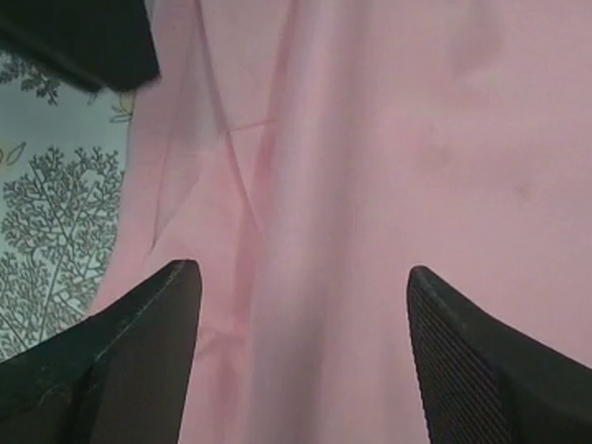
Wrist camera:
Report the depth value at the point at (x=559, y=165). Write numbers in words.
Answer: Twenty-two centimetres.
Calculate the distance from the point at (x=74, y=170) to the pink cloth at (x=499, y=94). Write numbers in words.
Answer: Fifteen centimetres.
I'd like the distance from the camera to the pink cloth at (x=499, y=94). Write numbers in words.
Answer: Twenty-two centimetres.
